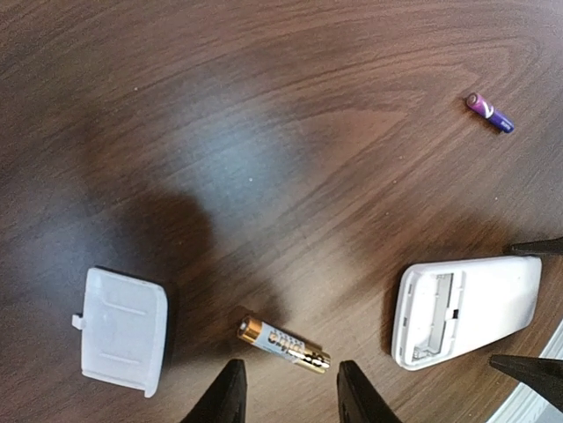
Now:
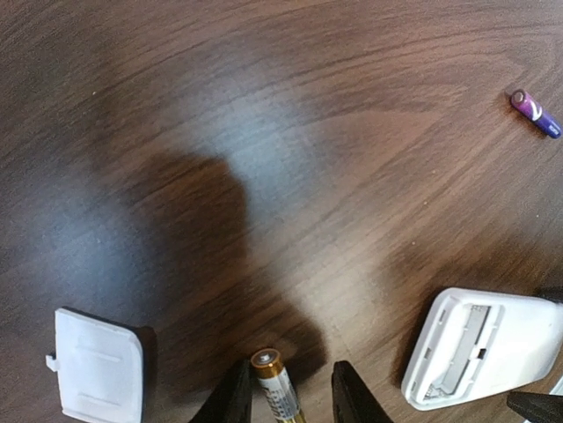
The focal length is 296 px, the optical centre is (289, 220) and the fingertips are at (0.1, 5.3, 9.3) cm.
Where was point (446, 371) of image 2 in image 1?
[429, 334]
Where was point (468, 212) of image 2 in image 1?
[432, 191]
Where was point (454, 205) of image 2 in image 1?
[420, 184]
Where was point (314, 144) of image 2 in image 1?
[306, 134]
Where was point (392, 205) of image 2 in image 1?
[369, 182]
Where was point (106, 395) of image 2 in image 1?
[127, 352]
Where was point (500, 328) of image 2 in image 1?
[466, 289]
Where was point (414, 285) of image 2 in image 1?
[390, 249]
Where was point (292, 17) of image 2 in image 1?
[289, 38]
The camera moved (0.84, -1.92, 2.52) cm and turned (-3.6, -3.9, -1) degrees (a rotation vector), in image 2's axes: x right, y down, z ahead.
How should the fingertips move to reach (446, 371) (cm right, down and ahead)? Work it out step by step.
Match in image 1: (429, 334)
Lens distortion: too large to triangulate
Depth ≈ 10.5 cm
Right of the camera ≈ 6.8 cm
Down from the camera ≈ 6.5 cm
From the fingertips = (right, down, depth) - fingertips = (6.8, 6.5, 10.5) - (0.1, 5.3, 9.3) = (6.7, 1.2, 1.2) cm
Would closing now pinch that exact spot? no
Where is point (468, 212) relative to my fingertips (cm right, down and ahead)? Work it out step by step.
Match in image 1: (432, 191)
Lens distortion: large, but it has little effect on this depth
Without the rotation = (432, 191) rotated by (3.6, 3.9, 1) degrees = (460, 173)
Shift in y = 173 - 212 = -39 px
Pixels from centre = 173 - 220 = -47 px
Depth = (focal length · move down - pixels from centre · move ahead) / shift = (296 · (-1.92) - (-47) · 2.52) / (-39) = (-568.32 - (-118.44)) / (-39) = -449.88 / (-39) = 11.5 cm
Right of the camera ≈ 8.0 cm
Down from the camera ≈ -0.3 cm
From the fingertips = (right, down, depth) - fingertips = (8.0, -0.3, 11.5) - (0.1, 5.3, 9.3) = (7.9, -5.6, 2.2) cm
Would closing now pinch that exact spot? no
